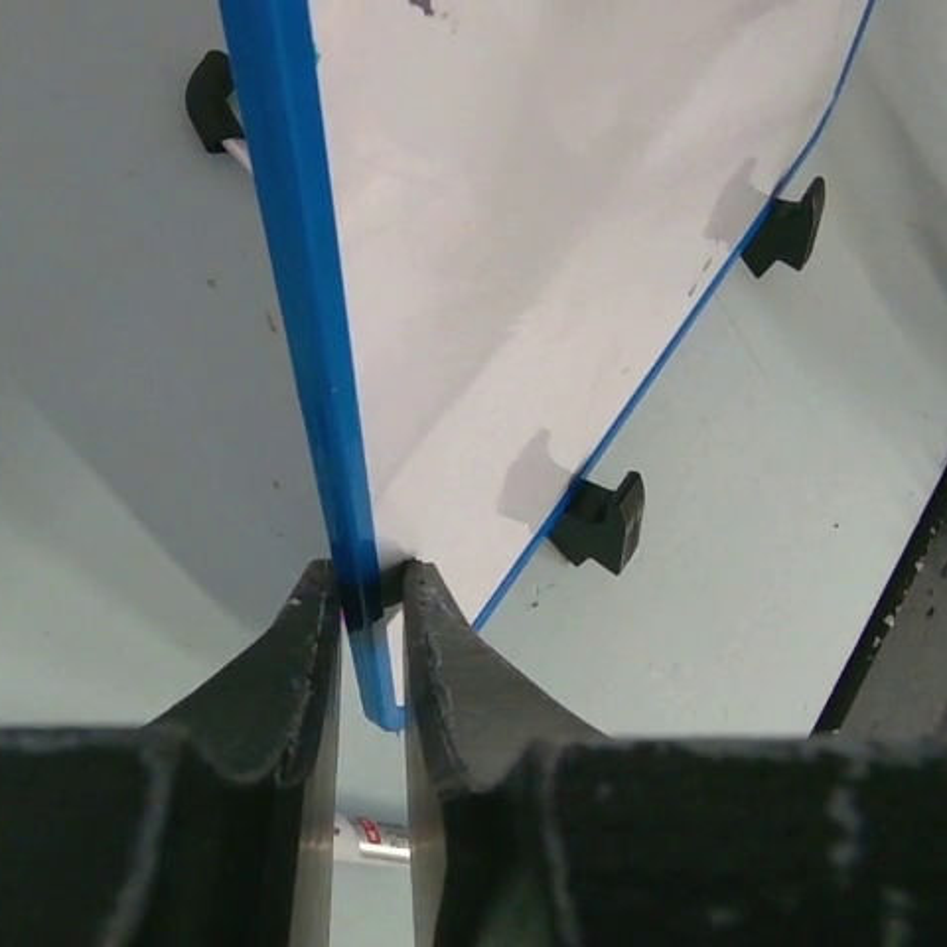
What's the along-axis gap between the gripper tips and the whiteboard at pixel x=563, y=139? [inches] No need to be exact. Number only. 2
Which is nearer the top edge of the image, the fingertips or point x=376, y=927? The fingertips
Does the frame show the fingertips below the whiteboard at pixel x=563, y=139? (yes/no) Yes
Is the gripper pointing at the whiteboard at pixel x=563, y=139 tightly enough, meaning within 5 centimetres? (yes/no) No
